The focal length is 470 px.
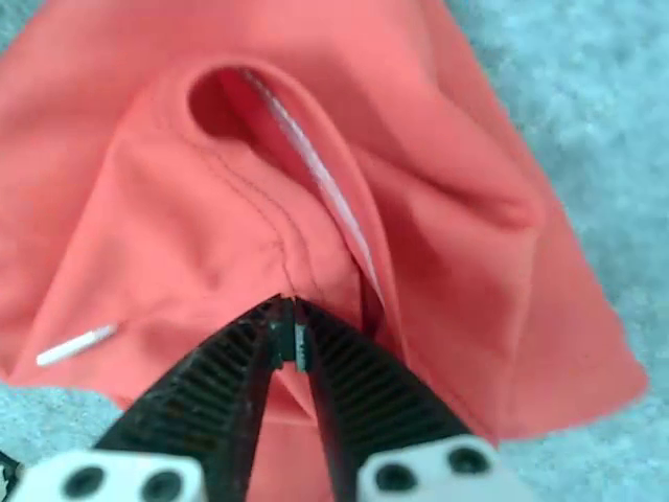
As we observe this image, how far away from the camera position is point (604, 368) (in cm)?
13.6

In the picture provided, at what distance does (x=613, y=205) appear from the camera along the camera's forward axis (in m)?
0.125

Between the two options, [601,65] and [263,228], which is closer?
[601,65]

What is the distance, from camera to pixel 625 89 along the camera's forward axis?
4.31 inches

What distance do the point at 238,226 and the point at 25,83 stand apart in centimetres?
6.0

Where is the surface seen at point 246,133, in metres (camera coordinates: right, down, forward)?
(-0.021, -0.028, 0.119)

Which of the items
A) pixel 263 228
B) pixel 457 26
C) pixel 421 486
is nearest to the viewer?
pixel 421 486

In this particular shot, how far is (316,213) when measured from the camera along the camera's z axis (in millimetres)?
126

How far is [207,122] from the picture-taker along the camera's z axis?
0.373 feet

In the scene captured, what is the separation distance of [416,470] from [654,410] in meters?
0.131

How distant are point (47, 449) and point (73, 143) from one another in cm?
17.6

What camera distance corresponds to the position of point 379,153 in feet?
0.387

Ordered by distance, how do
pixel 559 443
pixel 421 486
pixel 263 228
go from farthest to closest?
1. pixel 559 443
2. pixel 263 228
3. pixel 421 486

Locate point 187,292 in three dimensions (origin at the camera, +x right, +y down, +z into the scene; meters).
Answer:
(-0.043, 0.014, 0.145)

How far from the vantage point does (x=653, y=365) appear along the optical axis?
150mm

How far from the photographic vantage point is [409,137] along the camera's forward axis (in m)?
0.113

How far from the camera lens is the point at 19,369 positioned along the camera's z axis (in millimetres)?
156

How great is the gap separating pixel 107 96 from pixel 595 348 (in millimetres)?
145

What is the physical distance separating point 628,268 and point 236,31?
12.1 centimetres

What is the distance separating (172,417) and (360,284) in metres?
0.062

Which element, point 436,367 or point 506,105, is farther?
point 436,367

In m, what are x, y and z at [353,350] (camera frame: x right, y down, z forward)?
(0.006, 0.024, 0.107)

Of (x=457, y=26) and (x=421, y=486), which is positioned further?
(x=457, y=26)
